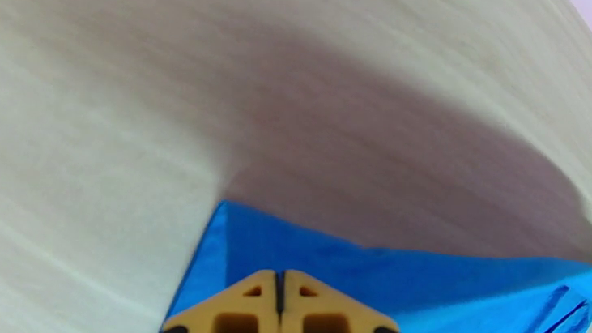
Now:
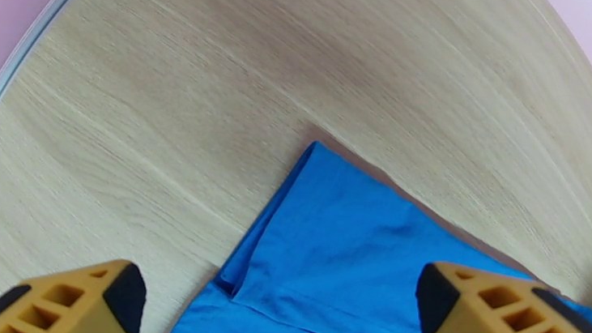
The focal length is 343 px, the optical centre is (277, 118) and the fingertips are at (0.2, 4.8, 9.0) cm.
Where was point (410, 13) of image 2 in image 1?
out of view
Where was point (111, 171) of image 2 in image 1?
[24, 266]
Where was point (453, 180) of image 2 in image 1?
[412, 212]
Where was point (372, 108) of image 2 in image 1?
[288, 150]
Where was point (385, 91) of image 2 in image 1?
[303, 123]
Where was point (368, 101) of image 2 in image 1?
[281, 141]
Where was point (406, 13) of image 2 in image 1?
[323, 1]
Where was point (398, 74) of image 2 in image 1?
[320, 92]
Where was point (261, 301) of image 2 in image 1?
out of view
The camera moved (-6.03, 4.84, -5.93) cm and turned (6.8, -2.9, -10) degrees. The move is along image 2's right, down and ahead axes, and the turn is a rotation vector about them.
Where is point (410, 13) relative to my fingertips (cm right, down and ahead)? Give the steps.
Same point in image 1: out of view, so can't triangulate
Depth by eye ≈ 26.6 cm
Right of the camera ≈ 11.5 cm
Down from the camera ≈ -9.0 cm
From the fingertips = (right, down, depth) - fingertips = (11.5, -9.0, 26.6) - (0.2, 4.8, 9.0) = (11.3, -13.8, 17.6) cm
Would closing now pinch that exact spot? no
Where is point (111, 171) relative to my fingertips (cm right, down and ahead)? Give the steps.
Same point in image 1: (24, 266)
Lens distortion: too large to triangulate
Depth by eye ≈ 21.0 cm
Right of the camera ≈ -11.3 cm
Down from the camera ≈ 3.6 cm
From the fingertips = (right, down, depth) - fingertips = (-11.3, 3.6, 21.0) - (0.2, 4.8, 9.0) = (-11.5, -1.2, 12.0) cm
Would closing now pinch that exact spot? no
